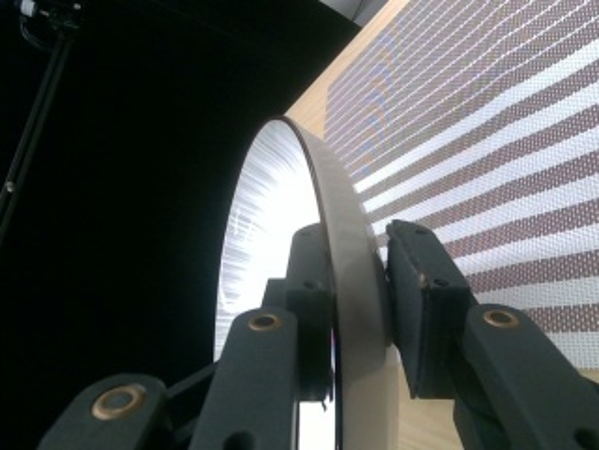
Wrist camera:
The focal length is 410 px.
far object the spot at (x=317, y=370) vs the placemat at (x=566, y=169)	The placemat at (x=566, y=169)
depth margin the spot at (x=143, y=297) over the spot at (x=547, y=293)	0.995 m
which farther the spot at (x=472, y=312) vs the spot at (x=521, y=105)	The spot at (x=521, y=105)
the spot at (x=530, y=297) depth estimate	0.189 m
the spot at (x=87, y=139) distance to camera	1.184 m
